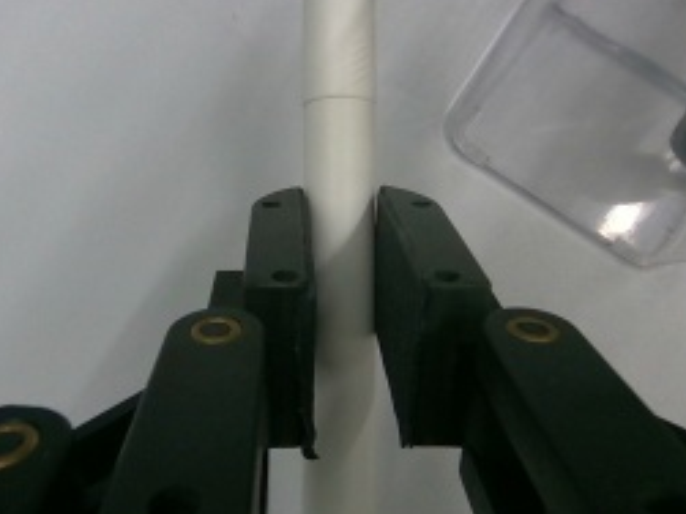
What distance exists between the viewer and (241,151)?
143 millimetres

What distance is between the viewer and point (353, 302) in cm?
10.2

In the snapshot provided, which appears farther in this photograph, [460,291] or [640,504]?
[460,291]

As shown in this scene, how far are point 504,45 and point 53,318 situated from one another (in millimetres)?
127

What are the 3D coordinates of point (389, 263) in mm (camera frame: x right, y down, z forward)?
(7, 1, 97)

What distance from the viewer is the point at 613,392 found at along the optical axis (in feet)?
0.218

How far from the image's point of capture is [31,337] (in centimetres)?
13.6

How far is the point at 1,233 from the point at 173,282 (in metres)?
0.044

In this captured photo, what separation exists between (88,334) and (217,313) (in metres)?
0.075

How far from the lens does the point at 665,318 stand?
0.143 m

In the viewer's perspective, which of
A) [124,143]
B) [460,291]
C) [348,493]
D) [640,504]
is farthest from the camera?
[124,143]

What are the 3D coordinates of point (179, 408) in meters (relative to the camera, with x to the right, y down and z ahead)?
(-0.017, 0.016, 0.060)

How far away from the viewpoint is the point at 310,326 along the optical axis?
3.28 inches

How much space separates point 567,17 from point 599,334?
0.077 metres

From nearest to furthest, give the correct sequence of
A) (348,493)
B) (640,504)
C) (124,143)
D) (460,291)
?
(640,504), (460,291), (348,493), (124,143)

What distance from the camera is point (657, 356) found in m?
0.142

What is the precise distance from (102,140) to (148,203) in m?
0.020

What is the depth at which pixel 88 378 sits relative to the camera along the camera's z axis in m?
0.136

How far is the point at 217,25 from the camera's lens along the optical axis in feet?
0.478

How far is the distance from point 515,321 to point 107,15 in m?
0.125

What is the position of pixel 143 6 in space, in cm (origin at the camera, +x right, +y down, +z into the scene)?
(-5.0, -6.3, 14.5)

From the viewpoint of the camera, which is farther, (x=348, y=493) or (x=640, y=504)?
(x=348, y=493)

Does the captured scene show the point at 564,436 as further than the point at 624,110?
No
